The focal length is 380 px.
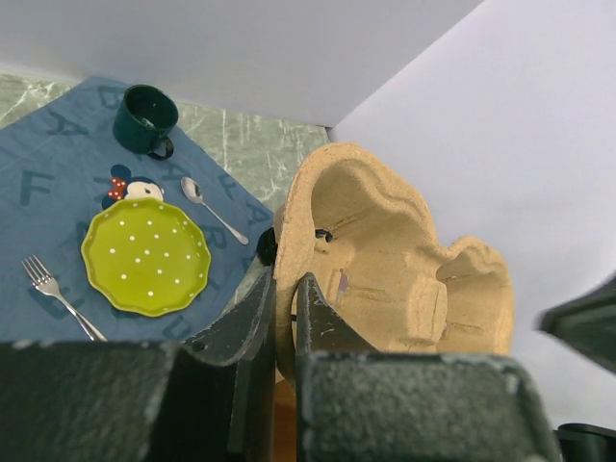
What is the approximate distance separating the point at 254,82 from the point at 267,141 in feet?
0.46

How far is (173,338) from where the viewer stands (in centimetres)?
58.3

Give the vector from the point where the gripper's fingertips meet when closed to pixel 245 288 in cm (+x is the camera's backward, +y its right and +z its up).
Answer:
(-55.4, -10.8, -8.4)

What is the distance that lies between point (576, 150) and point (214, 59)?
2.259 feet

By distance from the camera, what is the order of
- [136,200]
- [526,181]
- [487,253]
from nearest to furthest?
[487,253] < [136,200] < [526,181]

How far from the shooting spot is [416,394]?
0.03 meters

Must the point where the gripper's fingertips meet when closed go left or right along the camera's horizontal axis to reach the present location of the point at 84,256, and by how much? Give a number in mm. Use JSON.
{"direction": "left", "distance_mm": 310}

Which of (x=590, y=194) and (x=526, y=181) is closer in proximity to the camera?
(x=590, y=194)

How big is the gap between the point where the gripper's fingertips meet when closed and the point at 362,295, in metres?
0.06

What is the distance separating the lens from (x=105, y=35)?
58.8cm

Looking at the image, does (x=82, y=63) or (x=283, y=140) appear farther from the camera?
(x=283, y=140)

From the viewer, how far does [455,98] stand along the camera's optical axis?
2.724ft

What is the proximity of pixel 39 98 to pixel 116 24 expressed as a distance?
0.569 feet

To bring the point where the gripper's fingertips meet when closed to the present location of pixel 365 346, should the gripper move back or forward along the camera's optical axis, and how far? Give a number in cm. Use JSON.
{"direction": "back", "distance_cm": 7.0}

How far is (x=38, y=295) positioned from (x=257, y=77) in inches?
22.30

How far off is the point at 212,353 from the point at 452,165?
87.0cm

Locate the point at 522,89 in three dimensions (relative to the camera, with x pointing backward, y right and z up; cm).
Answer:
(-73.4, 42.4, 28.2)

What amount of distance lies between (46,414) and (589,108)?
849 mm

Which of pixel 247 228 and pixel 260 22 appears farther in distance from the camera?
pixel 247 228

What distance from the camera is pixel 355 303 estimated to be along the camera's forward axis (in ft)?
0.66

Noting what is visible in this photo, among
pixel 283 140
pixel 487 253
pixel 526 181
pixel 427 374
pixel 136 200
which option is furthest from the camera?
pixel 283 140

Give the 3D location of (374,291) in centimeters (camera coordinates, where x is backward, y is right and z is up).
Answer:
(-19.8, 3.6, -3.0)

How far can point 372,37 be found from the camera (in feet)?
2.56

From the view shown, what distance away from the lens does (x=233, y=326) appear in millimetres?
88

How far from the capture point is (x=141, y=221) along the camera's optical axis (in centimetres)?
61.4

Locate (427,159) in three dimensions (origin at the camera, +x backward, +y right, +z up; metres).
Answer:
(-0.893, 0.287, 0.176)

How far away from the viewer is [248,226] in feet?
2.49
